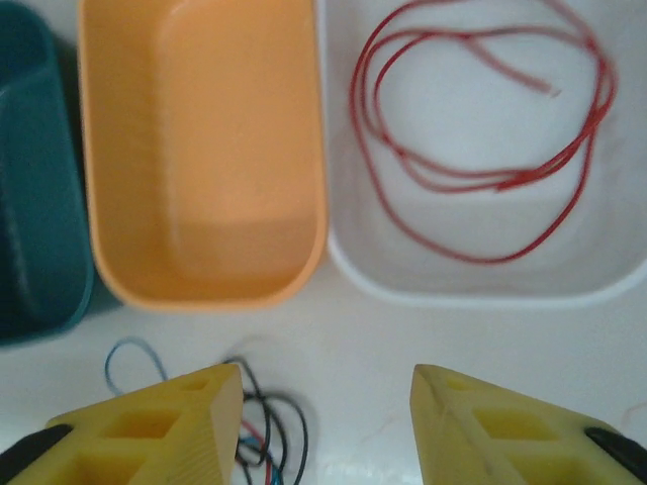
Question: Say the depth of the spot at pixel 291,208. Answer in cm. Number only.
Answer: 28.3

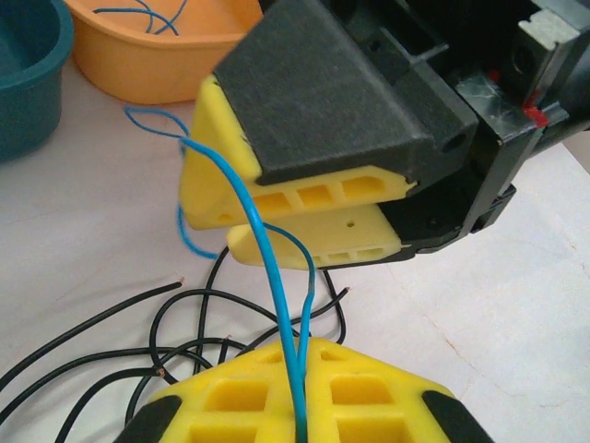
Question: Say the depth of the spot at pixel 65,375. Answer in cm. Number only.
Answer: 16.1

